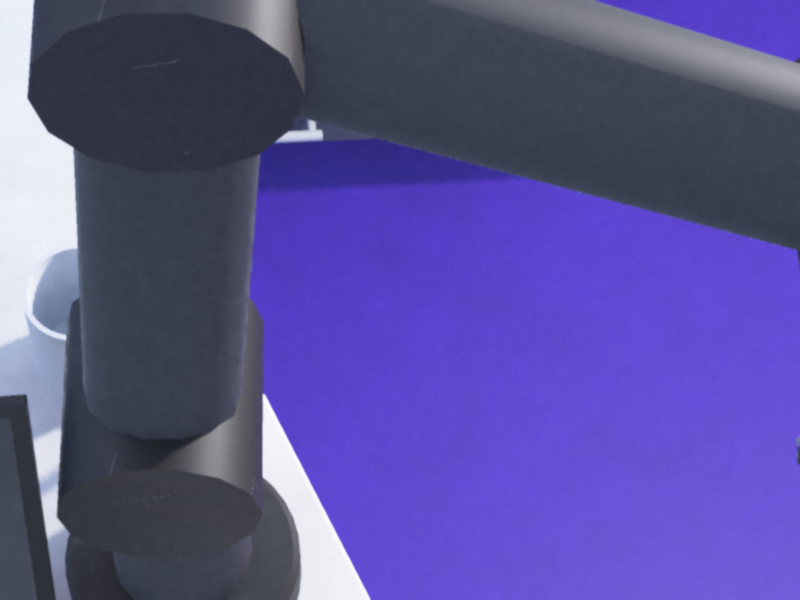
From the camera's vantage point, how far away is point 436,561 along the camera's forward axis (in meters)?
2.410

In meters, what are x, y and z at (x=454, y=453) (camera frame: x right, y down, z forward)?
(0.056, 0.158, 2.472)

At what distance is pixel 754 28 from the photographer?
2759 mm

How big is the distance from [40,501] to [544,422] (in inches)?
50.92

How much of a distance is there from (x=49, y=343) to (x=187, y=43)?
1.816ft

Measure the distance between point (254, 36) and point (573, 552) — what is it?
1.623 metres

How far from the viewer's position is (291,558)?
4.422 feet

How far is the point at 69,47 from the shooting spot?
2.792 ft

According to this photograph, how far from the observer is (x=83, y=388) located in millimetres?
1178

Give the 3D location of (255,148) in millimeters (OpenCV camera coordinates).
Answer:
(-55, -57, 908)

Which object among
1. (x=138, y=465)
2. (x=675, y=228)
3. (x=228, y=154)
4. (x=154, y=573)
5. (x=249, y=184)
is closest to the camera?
(x=228, y=154)

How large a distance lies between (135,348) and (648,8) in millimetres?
1781

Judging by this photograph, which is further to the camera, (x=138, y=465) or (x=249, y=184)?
(x=138, y=465)

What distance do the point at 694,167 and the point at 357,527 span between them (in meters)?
1.493

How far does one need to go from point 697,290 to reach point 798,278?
0.366 feet

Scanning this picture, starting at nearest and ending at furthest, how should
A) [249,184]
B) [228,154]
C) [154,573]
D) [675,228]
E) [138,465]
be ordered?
1. [228,154]
2. [249,184]
3. [138,465]
4. [154,573]
5. [675,228]

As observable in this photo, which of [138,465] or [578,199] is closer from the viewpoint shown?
[138,465]

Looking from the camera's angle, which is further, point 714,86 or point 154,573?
point 154,573

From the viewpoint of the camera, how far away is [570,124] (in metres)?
0.944

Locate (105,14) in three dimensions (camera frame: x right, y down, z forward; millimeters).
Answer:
(-103, -100, 839)

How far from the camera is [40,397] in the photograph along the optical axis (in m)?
1.437

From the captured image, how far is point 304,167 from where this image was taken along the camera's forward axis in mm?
2650

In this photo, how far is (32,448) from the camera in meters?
1.222
